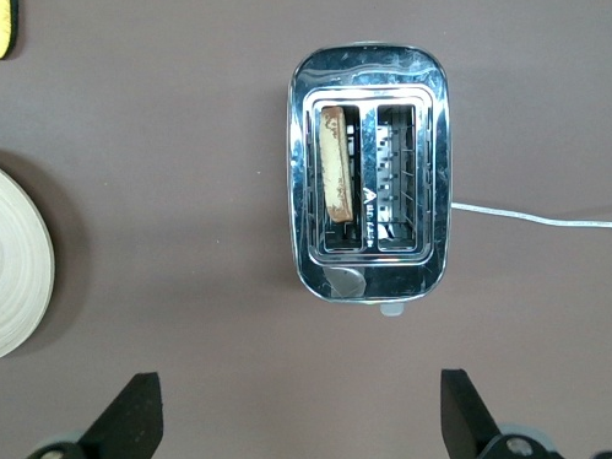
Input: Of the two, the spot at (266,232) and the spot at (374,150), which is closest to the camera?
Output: the spot at (374,150)
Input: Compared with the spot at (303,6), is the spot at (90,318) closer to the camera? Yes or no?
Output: no
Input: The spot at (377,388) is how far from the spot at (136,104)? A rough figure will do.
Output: roughly 0.51 m
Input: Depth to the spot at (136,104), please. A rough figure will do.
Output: roughly 0.63 m
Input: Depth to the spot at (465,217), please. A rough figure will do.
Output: roughly 0.62 m
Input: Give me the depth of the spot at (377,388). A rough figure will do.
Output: roughly 0.67 m
